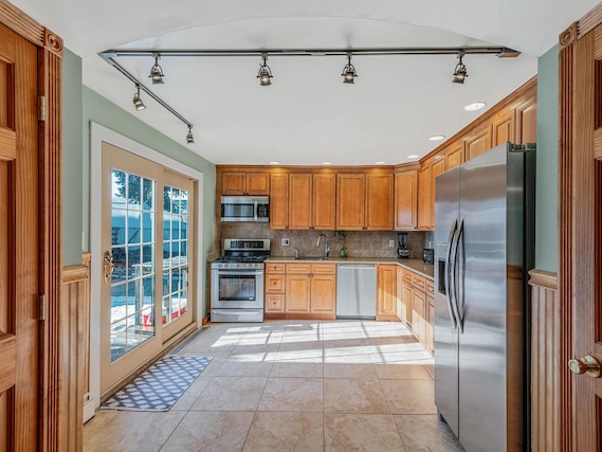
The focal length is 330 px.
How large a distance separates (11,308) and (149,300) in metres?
2.30

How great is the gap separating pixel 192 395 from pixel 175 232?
1.95m

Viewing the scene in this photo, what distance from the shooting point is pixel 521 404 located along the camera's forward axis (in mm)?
1532

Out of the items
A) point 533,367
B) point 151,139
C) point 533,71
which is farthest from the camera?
point 151,139

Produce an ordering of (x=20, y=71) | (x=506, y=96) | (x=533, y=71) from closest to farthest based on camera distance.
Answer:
(x=20, y=71) → (x=533, y=71) → (x=506, y=96)

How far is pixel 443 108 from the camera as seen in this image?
8.37ft

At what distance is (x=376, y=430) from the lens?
221 cm

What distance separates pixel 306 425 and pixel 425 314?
189cm

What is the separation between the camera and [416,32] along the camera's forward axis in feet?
5.15

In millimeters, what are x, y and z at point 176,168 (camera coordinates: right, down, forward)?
(-1402, -645, 3734)

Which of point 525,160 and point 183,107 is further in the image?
point 183,107

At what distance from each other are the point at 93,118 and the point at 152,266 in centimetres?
153

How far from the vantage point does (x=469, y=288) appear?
1807 mm

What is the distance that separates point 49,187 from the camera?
125cm

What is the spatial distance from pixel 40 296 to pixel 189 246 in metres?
3.27

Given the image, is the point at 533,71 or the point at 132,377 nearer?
the point at 533,71

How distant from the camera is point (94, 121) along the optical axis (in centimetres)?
240

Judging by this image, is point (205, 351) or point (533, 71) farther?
point (205, 351)

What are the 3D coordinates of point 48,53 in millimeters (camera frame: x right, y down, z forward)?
(-936, -640, 1248)

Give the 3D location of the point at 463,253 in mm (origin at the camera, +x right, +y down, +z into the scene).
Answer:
(957, 161, 1872)

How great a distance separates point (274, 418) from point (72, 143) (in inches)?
83.7

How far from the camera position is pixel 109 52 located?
1.81 m

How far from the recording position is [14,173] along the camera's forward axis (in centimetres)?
113
